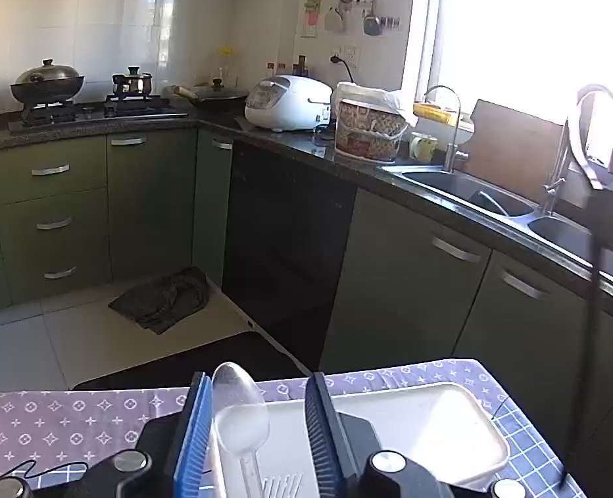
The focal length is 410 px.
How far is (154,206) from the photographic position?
1.66 meters

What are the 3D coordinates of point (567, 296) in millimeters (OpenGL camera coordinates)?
(519, -78, -673)

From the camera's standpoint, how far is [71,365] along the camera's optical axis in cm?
127.3

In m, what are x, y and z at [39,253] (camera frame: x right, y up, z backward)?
(-1.062, 0.003, -1.367)

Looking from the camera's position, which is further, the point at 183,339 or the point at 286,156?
the point at 183,339

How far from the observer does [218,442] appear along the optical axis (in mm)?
161

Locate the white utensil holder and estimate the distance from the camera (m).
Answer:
[432,435], 0.208 m

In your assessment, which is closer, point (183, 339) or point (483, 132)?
point (483, 132)

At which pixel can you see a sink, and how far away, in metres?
(491, 199), 1.048 metres

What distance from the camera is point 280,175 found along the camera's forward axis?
51.08 inches

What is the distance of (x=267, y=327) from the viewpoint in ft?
5.07

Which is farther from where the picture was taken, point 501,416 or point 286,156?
point 286,156

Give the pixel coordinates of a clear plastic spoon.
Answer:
(243,425)

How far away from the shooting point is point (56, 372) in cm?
121.7

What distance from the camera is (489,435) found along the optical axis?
185 millimetres

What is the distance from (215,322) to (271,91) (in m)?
0.97

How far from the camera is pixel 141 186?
1.58 m

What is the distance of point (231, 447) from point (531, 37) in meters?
1.61

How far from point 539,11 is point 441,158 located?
73.7 centimetres

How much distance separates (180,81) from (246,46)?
40.7cm
